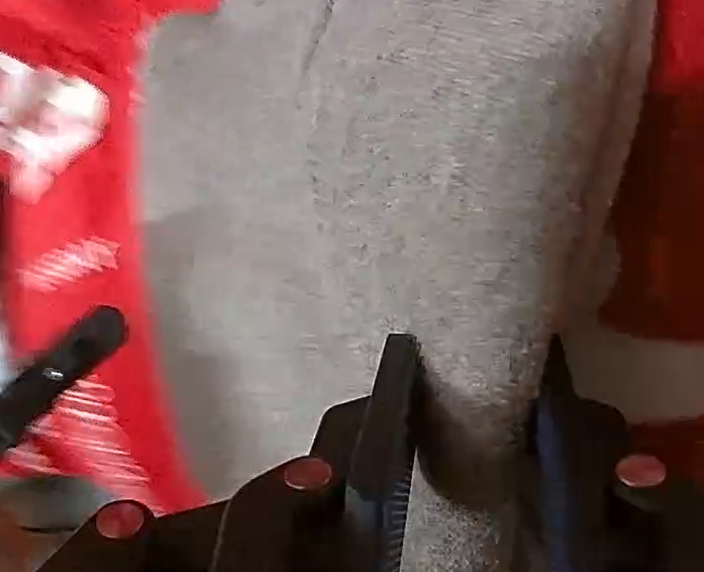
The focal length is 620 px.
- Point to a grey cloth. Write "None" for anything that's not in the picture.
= x=403, y=134
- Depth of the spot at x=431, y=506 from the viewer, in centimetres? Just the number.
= 12.7
